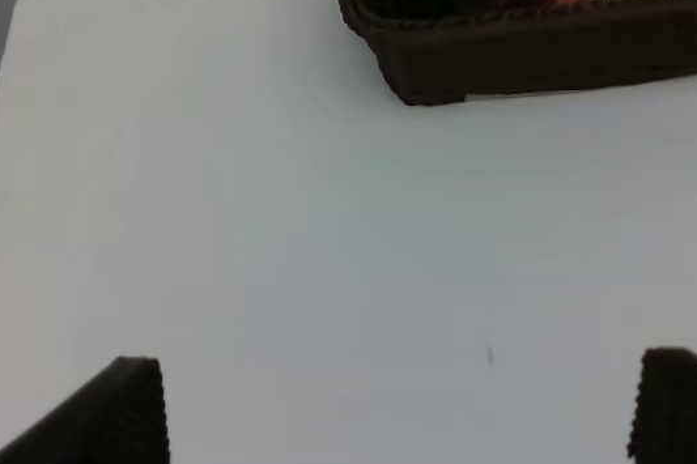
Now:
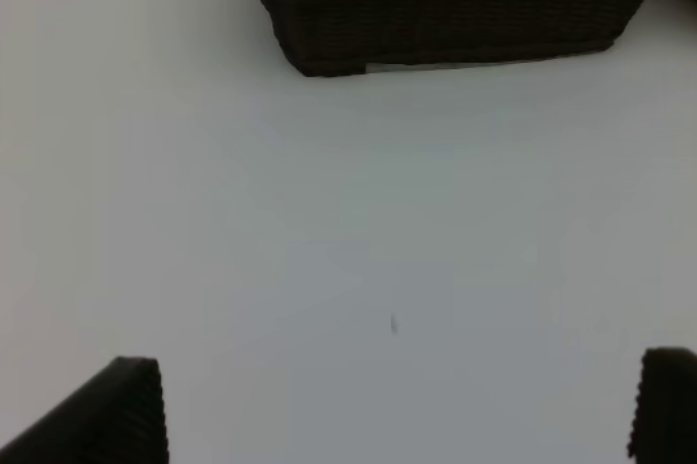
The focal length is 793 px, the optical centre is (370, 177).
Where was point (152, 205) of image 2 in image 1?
[276, 238]
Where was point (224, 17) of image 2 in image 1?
[332, 45]
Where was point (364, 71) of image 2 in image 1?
[463, 100]
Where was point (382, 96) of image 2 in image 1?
[480, 125]
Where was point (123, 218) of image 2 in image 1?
[253, 251]
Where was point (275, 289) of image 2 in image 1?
[386, 320]
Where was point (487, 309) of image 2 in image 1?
[579, 343]
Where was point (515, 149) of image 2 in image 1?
[609, 180]
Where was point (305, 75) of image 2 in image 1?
[407, 104]
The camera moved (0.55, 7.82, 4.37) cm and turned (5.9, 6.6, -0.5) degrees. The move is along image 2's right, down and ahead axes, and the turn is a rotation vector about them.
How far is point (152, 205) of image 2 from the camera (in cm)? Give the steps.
In image 1: (276, 238)
Lens distortion: small
Without the rotation = (276, 238) rotated by (-5.9, -6.6, 0.5) degrees = (179, 322)
Parallax in y = 322 − 205 = 117 px
Pixels from centre = 322 − 177 = 145 px
Depth = (focal length × move down − pixels from centre × move ahead) / parallax = (793 × 7.82 − 145 × 4.37) / 117 = (6201.26 − 633.65) / 117 = 5567.61 / 117 = 47.6 cm
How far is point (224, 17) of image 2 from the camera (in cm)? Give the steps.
In image 1: (332, 45)
Lens distortion: small
Without the rotation = (332, 45) rotated by (-5.9, -6.6, 0.5) degrees = (241, 126)
Parallax in y = 126 − 17 = 109 px
Pixels from centre = 126 − 177 = -51 px
Depth = (focal length × move down − pixels from centre × move ahead) / parallax = (793 × 7.82 − (-51) × 4.37) / 109 = (6201.26 − (-222.87)) / 109 = 6424.13 / 109 = 58.9 cm
